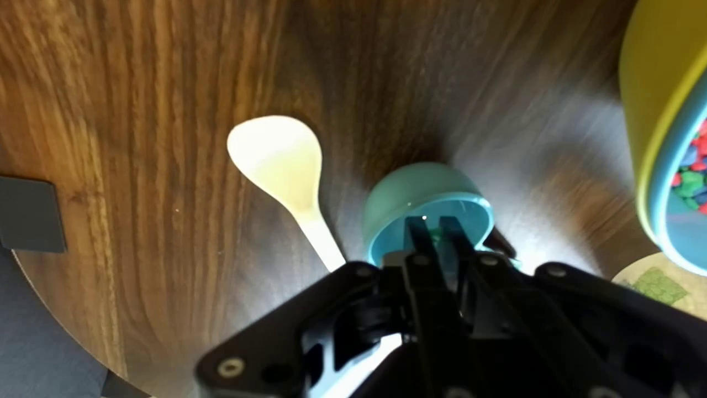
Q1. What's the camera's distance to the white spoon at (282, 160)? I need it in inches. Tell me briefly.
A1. 7.0 in or so.

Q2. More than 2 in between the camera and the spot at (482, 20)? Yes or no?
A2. Yes.

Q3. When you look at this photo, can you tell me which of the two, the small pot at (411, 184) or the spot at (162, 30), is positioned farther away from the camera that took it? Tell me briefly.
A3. My answer is the small pot at (411, 184).

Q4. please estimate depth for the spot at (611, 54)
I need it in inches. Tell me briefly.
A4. Approximately 6.7 in.

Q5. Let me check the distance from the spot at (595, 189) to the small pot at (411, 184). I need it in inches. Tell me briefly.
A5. 5.1 in or so.

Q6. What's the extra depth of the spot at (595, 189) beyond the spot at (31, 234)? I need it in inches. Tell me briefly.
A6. 1.3 in behind.

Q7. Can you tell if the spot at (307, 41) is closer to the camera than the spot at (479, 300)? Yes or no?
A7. No.

